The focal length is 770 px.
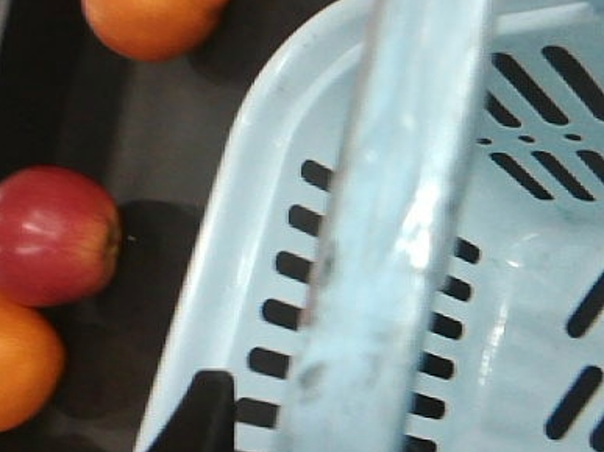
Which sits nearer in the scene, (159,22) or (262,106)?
(262,106)

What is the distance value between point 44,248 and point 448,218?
0.423 m

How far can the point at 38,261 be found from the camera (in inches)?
18.46

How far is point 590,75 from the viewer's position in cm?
22.5

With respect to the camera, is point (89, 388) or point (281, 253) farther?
point (89, 388)

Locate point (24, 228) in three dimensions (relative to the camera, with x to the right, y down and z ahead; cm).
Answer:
(-16.8, 0.1, 46.5)

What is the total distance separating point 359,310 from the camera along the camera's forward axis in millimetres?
79

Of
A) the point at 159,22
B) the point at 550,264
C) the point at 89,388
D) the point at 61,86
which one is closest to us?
the point at 550,264

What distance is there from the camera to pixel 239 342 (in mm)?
241

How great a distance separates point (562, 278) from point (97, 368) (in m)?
0.327

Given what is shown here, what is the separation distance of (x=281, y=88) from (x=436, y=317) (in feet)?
0.409

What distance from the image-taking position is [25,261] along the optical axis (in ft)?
1.537

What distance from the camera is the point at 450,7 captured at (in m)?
0.084

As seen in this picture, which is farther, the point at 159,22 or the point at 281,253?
the point at 159,22

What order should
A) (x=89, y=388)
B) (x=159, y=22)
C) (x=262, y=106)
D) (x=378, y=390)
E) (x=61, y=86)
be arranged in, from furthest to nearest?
1. (x=61, y=86)
2. (x=89, y=388)
3. (x=159, y=22)
4. (x=262, y=106)
5. (x=378, y=390)

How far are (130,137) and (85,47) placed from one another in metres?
0.117

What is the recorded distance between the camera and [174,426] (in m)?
0.096

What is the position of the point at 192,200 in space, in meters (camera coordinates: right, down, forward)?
(-0.070, -0.016, 0.491)

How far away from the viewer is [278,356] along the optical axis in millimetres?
256

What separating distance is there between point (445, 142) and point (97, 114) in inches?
21.36

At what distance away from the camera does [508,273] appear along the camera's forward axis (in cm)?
32.5

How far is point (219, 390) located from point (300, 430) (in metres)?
0.029

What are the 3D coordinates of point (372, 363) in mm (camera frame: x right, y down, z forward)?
(7, 14, 78)
